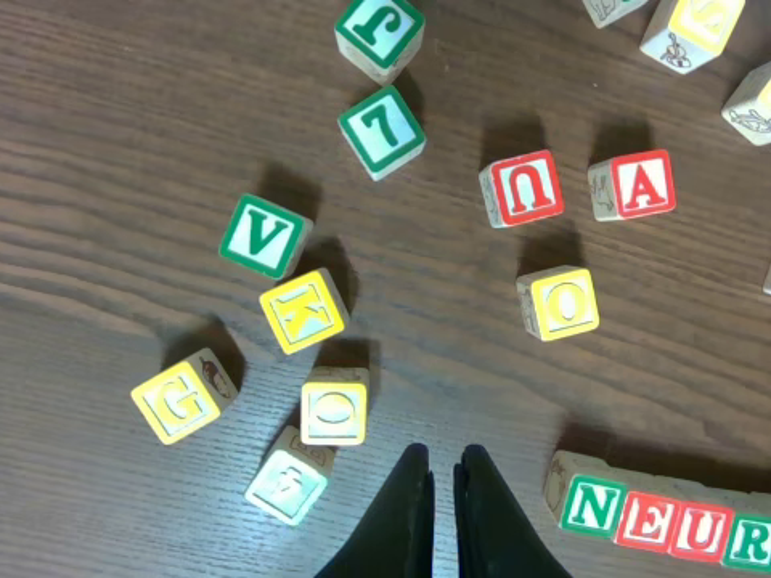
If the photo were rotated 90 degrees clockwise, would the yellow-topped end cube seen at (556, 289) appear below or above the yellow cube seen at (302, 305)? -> Below
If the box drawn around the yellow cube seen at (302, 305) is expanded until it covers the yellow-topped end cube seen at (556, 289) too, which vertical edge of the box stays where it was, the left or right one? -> Left
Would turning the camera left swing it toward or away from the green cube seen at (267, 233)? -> Toward
